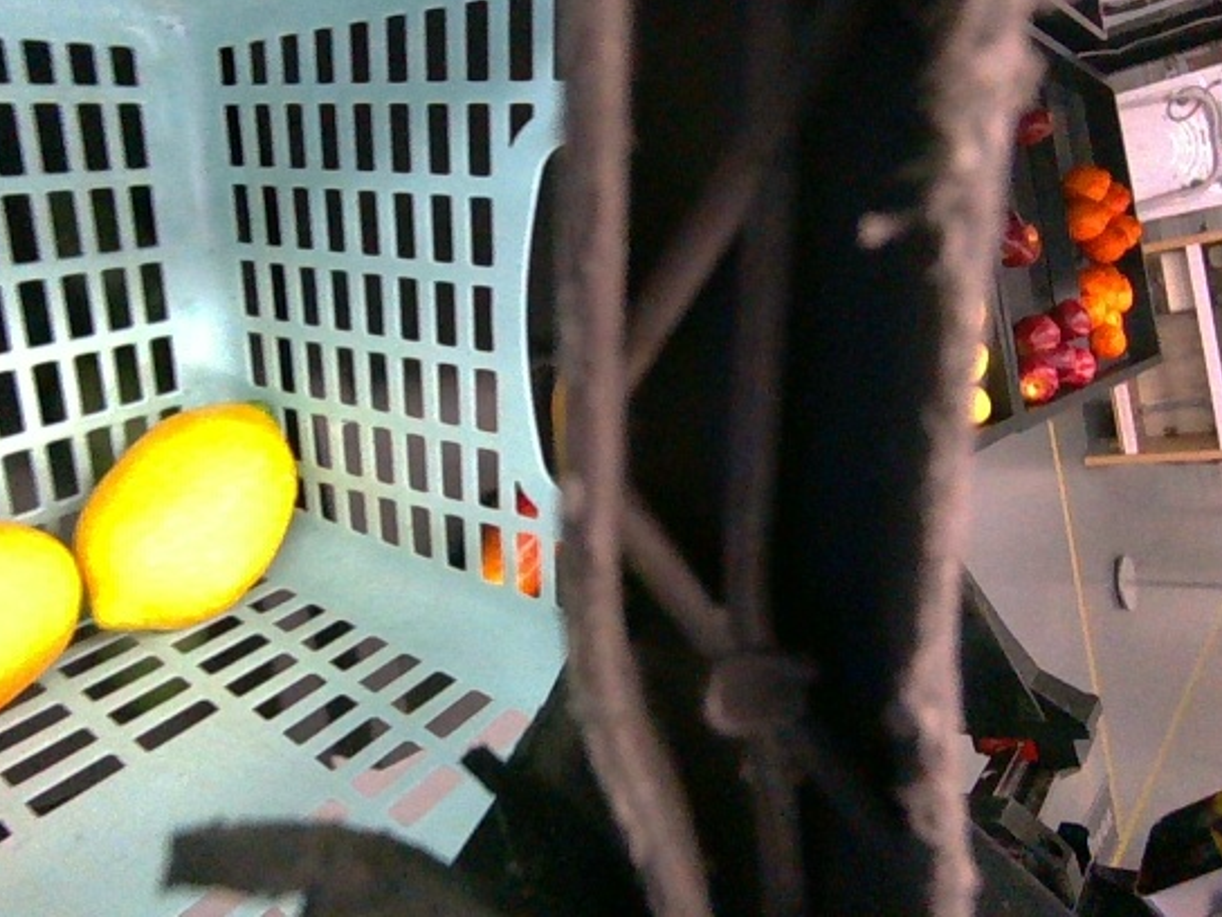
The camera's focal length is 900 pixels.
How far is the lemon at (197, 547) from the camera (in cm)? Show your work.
Actual span ~ 6.4 cm
Edge pixels: (143, 437), (228, 608)
Span in the image = sqrt((228 - 143)**2 + (608 - 437)**2) = 191 px
Depth = focal length * actual span / span in the image = 900 * 6.4 / 191 = 30.2 cm
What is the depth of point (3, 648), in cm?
24.9
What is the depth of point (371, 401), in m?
0.308
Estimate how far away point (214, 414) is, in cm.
30.9
